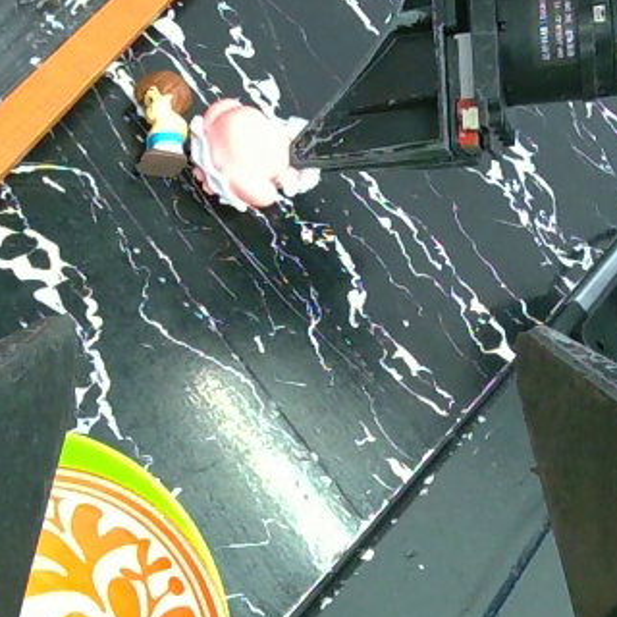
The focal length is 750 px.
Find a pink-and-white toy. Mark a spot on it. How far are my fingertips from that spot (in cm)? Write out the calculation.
Where the fingertips would meet: pixel (299, 346), depth ≈ 14.9 cm
Pink-and-white toy: pixel (240, 145), depth ≈ 34.5 cm
Ahead = object depth - fingertip depth = 34.5 - 14.9 = 19.6 cm
Right of the fingertips ≈ -3.0 cm
Down from the fingertips ≈ -6.6 cm
Total distance = √(ahead² + right² + down²) = √(19.6² + (-3.0)² + (-6.6)²) = 20.9 cm
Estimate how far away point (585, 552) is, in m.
0.115
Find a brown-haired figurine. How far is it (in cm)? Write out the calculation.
Pixel: (162, 95)
Edges: (163, 72), (163, 176)
Size in the image = 176 - 72 = 104 px
True size ≈ 5.1 cm
Depth = focal length · true size / size in the image = 750 · 5.1 / 104 = 36.8 cm
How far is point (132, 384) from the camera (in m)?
0.300
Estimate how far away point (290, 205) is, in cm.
38.6
